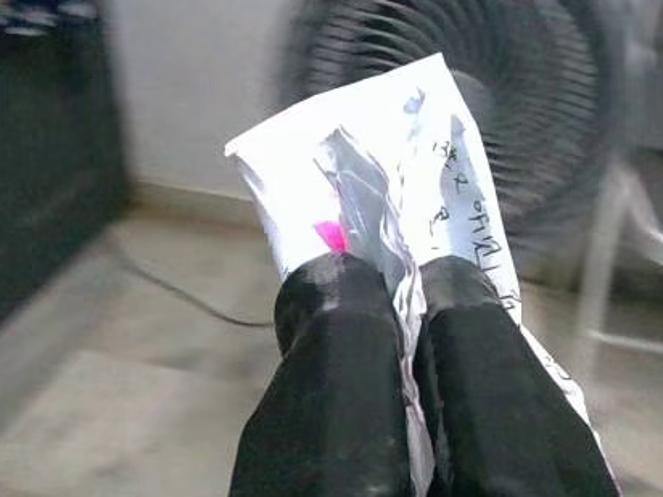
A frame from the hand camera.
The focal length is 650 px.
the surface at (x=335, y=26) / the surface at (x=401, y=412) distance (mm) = 427
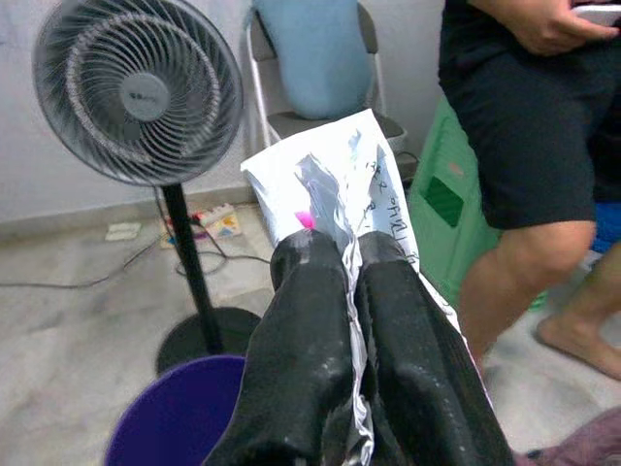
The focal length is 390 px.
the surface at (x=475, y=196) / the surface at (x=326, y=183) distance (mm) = 808
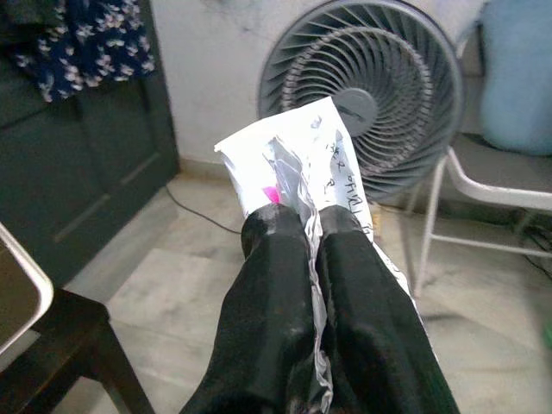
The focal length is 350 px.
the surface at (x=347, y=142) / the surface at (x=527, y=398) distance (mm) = 959
